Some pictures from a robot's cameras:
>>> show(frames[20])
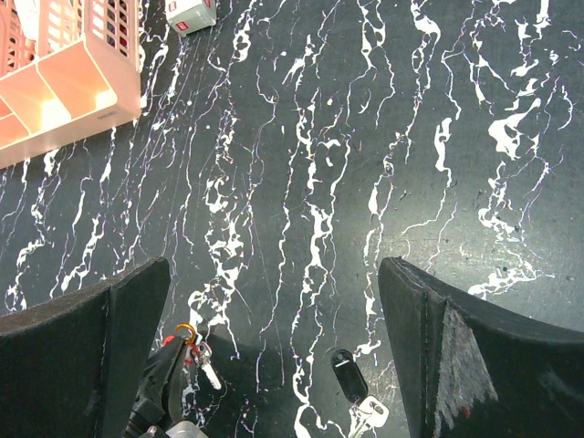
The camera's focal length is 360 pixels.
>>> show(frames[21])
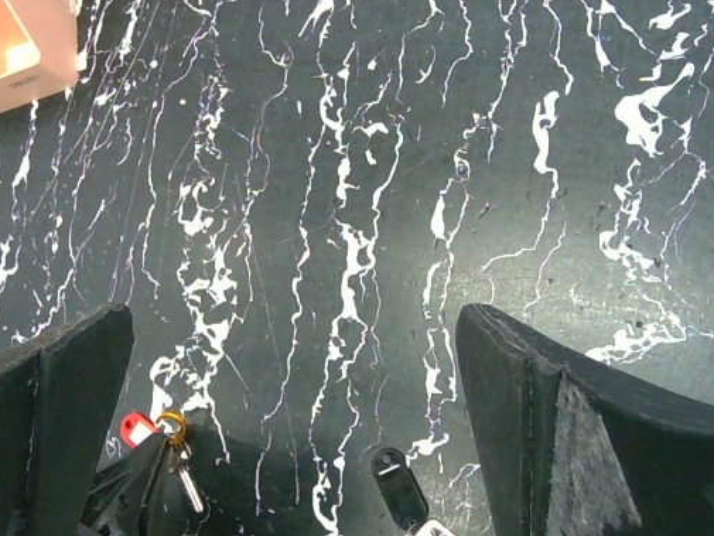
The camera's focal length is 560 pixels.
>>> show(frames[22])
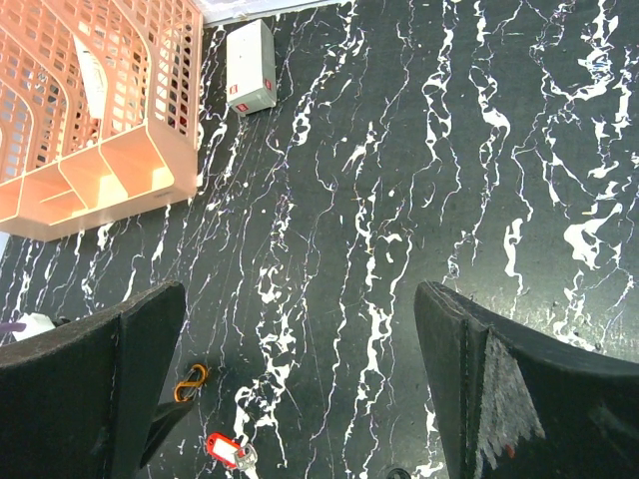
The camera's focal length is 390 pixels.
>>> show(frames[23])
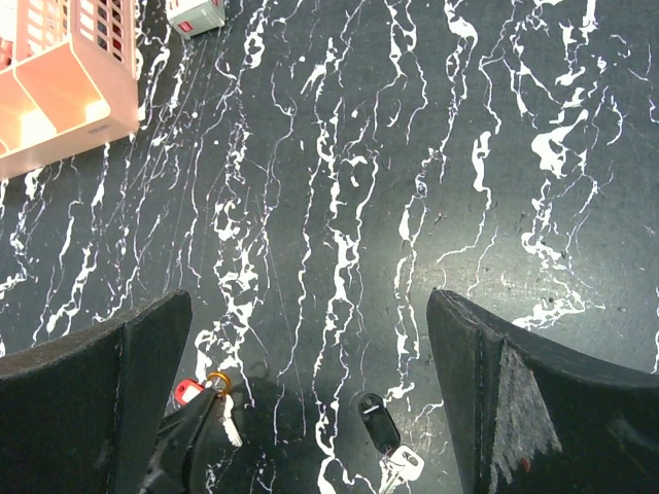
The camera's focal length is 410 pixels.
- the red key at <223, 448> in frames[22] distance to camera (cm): 41.0
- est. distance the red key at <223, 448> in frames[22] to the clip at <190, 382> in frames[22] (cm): 8.2
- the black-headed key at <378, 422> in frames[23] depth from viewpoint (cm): 33.2
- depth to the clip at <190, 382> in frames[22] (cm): 44.7
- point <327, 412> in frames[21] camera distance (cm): 36.1
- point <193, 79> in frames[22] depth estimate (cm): 56.9
